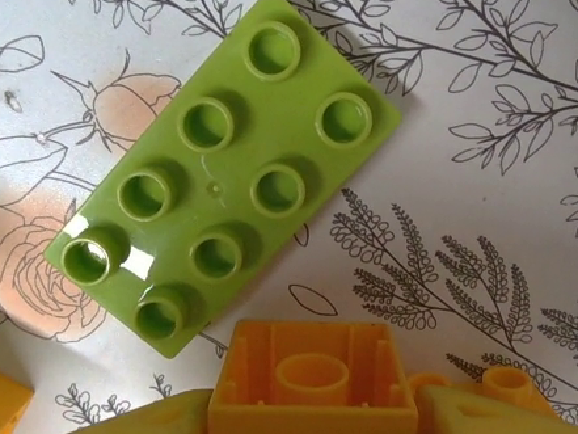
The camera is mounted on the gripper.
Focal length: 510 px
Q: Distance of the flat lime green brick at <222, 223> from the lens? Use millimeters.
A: Approximately 92 mm.
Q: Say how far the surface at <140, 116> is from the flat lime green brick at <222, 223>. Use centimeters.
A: Roughly 2.7 cm in a straight line.
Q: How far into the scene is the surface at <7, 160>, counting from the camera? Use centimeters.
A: Somewhere near 10.1 cm.
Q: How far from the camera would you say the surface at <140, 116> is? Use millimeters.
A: The depth is 98 mm.
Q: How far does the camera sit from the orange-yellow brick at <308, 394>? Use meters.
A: It's 0.076 m away.
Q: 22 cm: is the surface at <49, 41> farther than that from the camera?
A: no
